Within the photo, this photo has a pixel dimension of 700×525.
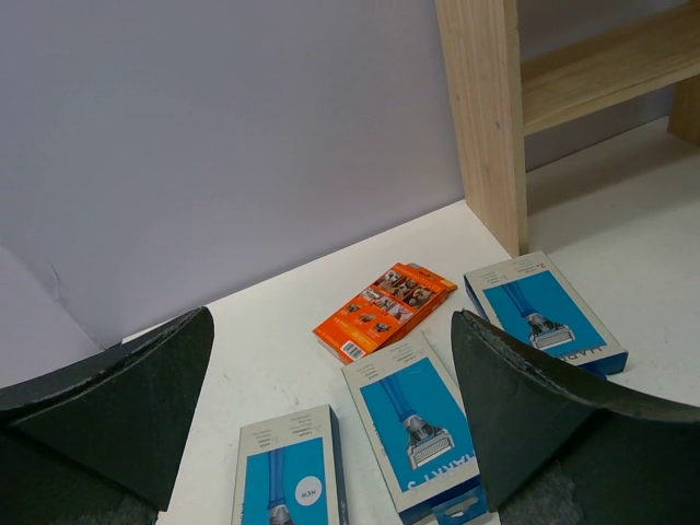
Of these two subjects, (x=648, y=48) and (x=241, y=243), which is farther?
(x=241, y=243)

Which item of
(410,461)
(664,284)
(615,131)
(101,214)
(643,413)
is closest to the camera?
(643,413)

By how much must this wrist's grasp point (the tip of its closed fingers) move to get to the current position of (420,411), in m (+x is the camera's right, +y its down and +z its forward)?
(0.083, 0.137, 0.309)

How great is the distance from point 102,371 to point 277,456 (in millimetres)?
419

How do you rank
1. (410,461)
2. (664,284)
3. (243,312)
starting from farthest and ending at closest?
(243,312), (664,284), (410,461)

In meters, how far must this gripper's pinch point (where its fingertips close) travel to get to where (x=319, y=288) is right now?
0.57

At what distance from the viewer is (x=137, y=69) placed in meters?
0.55

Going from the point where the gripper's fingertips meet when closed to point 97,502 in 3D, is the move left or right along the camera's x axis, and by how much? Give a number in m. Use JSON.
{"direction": "left", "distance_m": 0.044}

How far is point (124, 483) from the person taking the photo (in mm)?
92

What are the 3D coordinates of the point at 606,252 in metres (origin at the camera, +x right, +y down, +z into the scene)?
(0.361, -0.021, 0.595)

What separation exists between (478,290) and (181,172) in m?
0.46

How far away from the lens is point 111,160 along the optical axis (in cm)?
60.0

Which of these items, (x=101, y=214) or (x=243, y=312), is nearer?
(x=101, y=214)

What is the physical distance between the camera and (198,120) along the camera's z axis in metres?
0.60

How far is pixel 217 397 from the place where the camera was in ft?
1.97

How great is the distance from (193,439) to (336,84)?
528 mm

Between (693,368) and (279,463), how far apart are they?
17.54 inches

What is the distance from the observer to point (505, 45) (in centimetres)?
43.9

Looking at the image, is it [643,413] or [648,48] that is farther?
[648,48]

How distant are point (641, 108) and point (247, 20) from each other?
2.328 feet

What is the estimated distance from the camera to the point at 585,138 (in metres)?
0.79

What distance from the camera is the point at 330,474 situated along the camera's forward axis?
1.423ft

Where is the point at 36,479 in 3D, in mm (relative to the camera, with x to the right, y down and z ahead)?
(-49, 33, 66)

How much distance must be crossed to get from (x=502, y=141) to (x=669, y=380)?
12.58 inches

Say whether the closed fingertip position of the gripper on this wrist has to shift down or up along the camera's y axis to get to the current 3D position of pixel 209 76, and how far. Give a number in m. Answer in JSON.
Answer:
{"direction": "up", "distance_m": 0.274}

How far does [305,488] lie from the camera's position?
0.43 m

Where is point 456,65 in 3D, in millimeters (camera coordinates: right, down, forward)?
(151, -280, 590)
